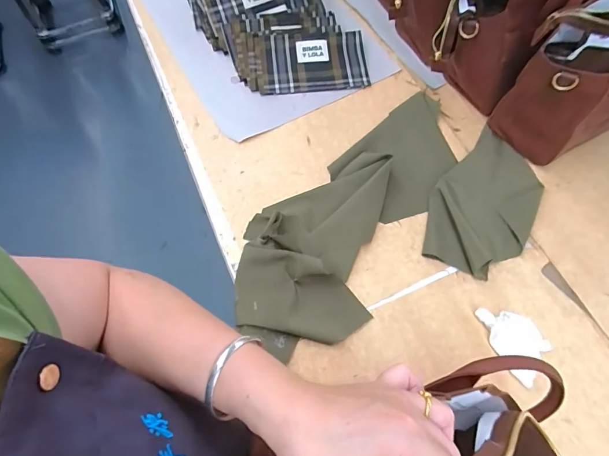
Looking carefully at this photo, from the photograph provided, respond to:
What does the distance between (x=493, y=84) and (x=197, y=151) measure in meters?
0.517

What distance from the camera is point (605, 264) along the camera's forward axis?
0.559 metres

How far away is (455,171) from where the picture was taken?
2.020 feet

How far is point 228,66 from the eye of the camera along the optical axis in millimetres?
729

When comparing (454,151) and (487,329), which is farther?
(454,151)

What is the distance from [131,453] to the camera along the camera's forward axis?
0.186 meters

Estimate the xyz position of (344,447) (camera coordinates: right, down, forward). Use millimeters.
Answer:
(22, 118, 202)

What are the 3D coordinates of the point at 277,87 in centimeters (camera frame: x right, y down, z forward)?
(-5.0, -26.0, 69.0)

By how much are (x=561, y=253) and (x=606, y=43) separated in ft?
0.960

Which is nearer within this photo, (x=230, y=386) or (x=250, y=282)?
(x=230, y=386)

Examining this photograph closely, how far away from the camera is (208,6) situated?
2.360 feet

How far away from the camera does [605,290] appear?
0.545 meters

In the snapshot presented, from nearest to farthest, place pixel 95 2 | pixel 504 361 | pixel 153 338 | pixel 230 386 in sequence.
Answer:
1. pixel 230 386
2. pixel 153 338
3. pixel 504 361
4. pixel 95 2

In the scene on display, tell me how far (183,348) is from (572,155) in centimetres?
67.1

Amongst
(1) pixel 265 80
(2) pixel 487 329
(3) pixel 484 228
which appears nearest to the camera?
(2) pixel 487 329

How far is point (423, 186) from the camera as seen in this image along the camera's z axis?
61.1 centimetres

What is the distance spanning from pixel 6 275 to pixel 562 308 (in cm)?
64.2

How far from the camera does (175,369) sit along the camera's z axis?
25.4 cm

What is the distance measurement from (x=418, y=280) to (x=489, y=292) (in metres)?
0.104

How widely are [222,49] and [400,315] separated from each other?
588 mm

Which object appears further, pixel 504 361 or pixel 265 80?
pixel 265 80

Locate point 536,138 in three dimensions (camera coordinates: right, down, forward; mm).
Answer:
(365, -142, 588)

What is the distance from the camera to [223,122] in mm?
717
